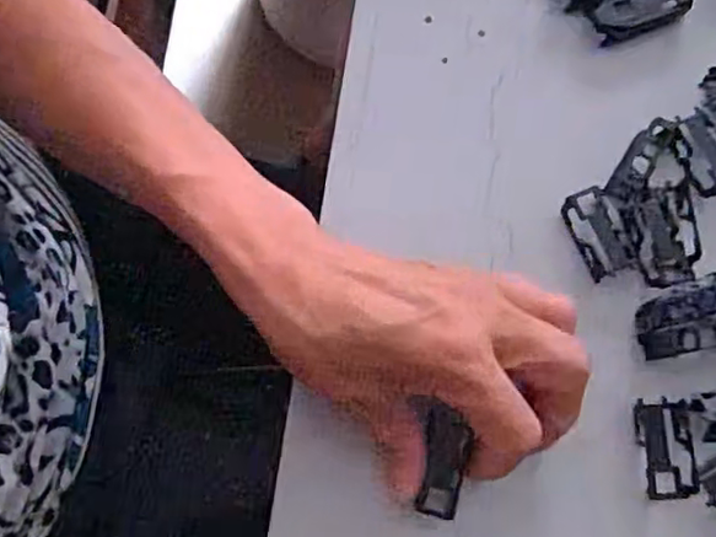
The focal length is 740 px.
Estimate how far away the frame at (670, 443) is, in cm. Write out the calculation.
Edges: (661, 399), (674, 500)
Real span ≈ 4.3 cm
Span in pixels = sqrt((674 - 661)^2 + (500 - 399)^2) = 102 px
Depth = focal length * real span / span in pixels = 740 * 4.3 / 102 = 31.2 cm
